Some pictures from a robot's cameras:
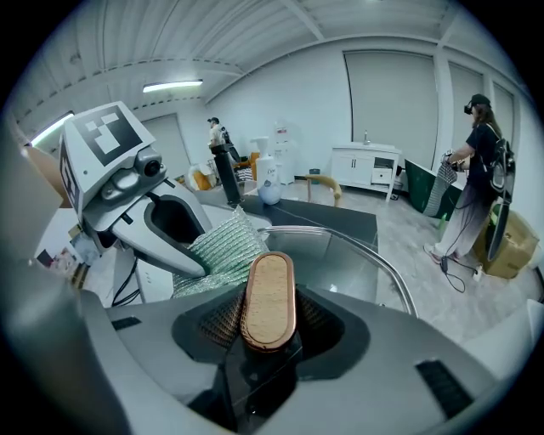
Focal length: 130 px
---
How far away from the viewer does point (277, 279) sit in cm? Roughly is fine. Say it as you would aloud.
nine centimetres
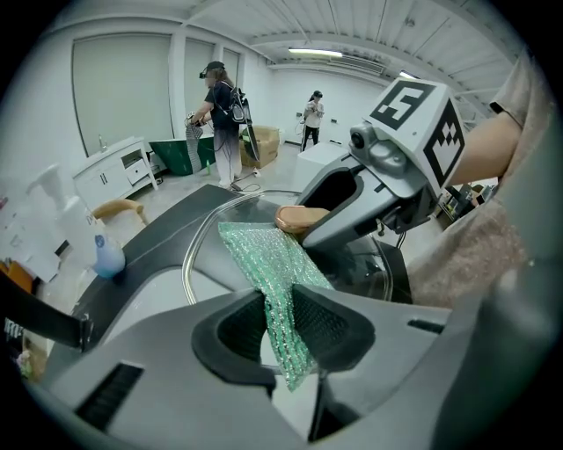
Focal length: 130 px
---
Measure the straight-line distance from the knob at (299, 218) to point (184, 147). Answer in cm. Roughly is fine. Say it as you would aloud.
two hundred twenty-eight centimetres
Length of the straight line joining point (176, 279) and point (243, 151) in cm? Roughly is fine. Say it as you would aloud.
two hundred fifty-three centimetres
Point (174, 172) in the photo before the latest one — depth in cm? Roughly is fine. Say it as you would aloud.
three hundred twenty-eight centimetres
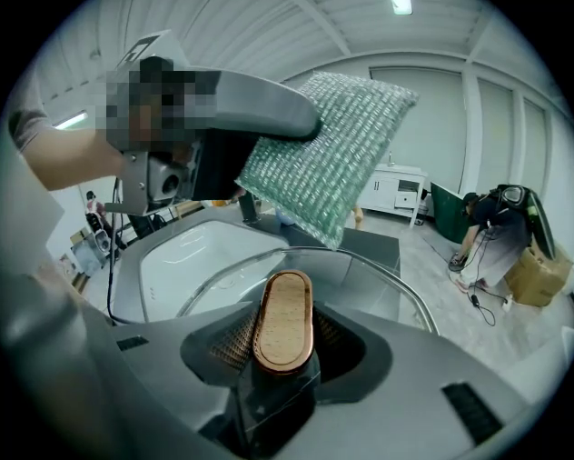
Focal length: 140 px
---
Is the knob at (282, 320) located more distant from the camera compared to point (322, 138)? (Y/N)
N
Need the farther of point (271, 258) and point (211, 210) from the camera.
point (211, 210)
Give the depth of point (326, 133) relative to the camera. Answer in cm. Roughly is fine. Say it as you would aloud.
nine centimetres
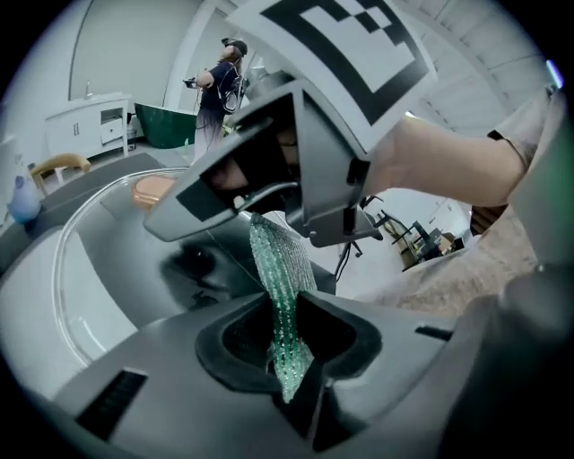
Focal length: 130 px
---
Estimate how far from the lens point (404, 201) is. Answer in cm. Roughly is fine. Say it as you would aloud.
three hundred sixty-one centimetres
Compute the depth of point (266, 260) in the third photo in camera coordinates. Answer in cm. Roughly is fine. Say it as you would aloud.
twenty-three centimetres
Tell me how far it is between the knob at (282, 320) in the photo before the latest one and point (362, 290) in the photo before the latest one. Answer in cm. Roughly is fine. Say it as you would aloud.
fifteen centimetres
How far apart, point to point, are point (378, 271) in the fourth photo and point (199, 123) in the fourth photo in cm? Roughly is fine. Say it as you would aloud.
three hundred five centimetres
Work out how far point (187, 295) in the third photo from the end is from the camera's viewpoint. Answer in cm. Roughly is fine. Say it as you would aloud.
thirteen centimetres
